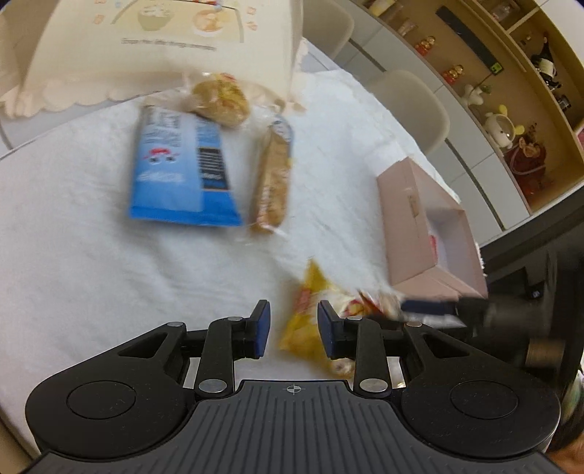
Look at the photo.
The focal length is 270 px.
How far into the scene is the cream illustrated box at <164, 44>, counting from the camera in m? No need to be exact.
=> 0.23
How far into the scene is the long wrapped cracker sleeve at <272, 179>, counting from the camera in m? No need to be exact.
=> 0.25
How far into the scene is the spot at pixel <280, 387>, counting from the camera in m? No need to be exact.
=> 0.06
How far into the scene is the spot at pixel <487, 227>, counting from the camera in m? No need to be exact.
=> 1.22
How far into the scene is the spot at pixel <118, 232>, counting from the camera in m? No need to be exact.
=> 0.18
